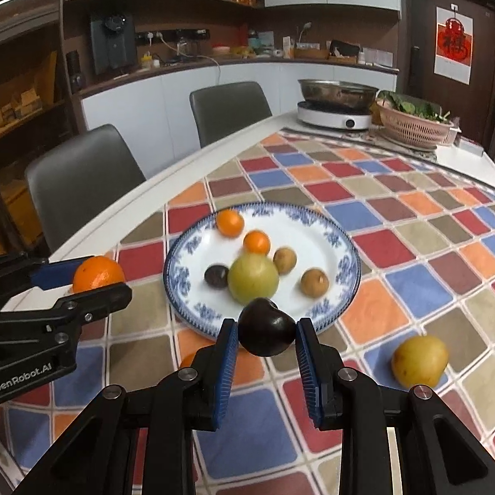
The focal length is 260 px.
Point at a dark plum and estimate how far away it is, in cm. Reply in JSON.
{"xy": [266, 327], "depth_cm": 12.0}
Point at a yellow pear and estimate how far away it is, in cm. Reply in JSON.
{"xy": [420, 361], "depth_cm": 15.7}
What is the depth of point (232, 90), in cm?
83.2
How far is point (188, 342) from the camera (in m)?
0.223
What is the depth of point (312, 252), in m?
0.300
